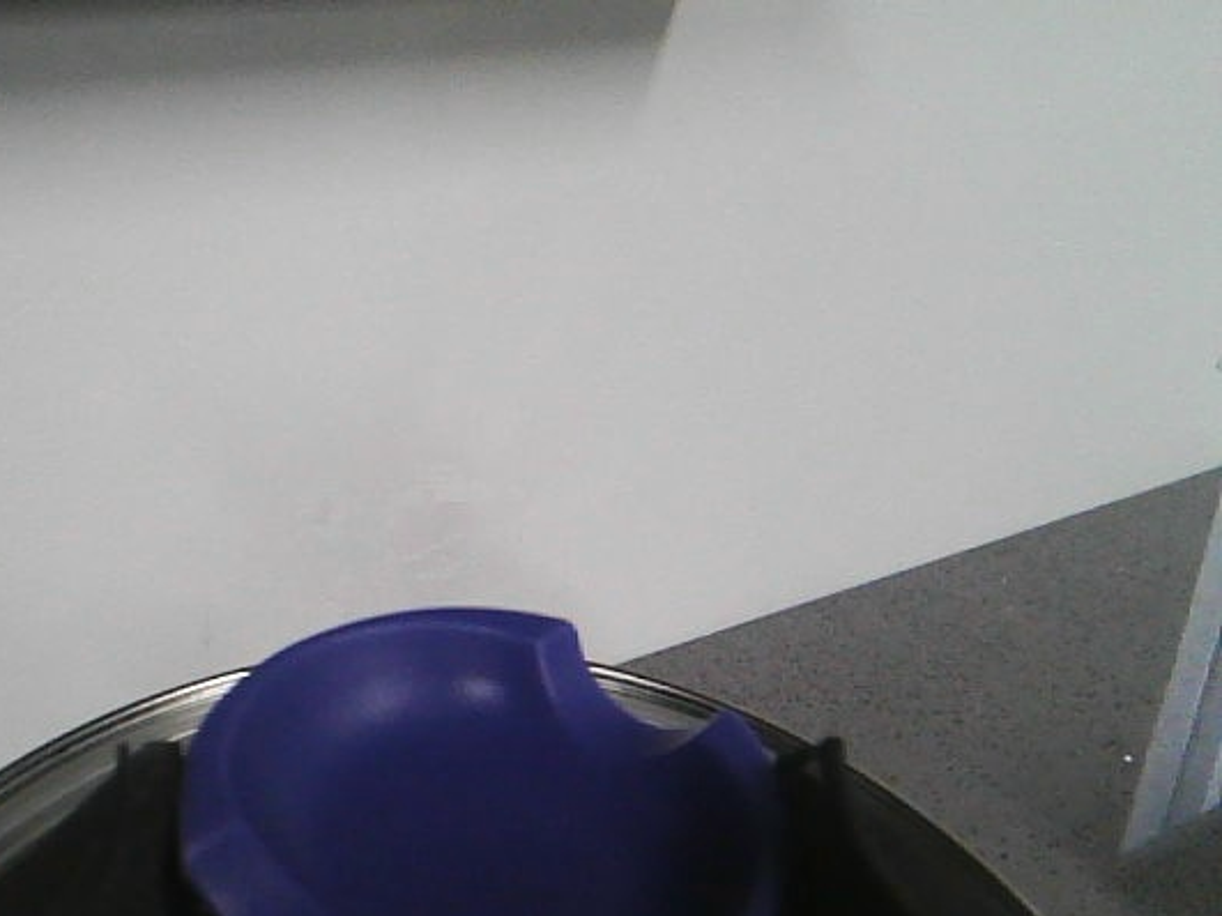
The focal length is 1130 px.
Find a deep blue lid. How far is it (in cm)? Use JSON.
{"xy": [468, 857], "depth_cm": 11.3}
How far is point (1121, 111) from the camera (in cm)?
49.7
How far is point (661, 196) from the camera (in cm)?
41.0
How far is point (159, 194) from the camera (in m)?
0.333
